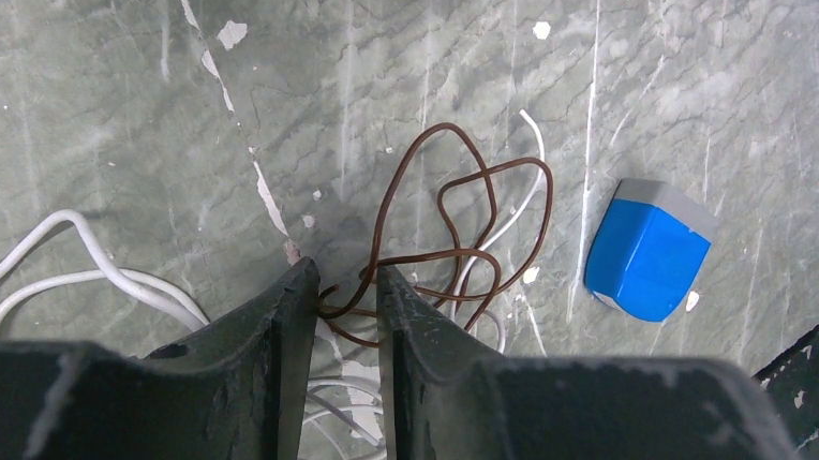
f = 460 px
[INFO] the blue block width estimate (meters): 0.045
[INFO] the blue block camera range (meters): 0.181
